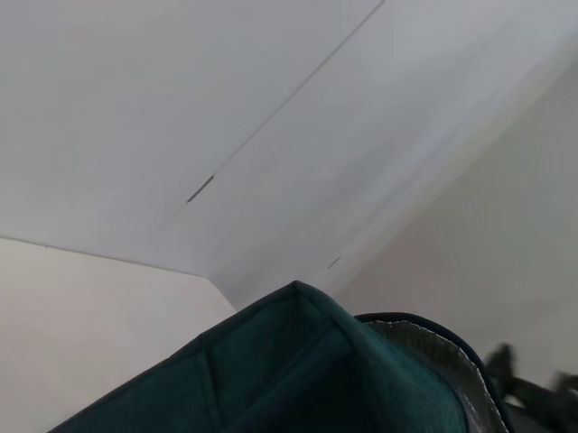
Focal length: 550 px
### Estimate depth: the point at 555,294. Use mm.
I'd say 1638 millimeters.

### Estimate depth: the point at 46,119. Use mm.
I'd say 423 millimeters.

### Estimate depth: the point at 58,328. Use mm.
I'd say 450 millimeters.

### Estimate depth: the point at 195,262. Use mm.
I'd say 809 millimeters.

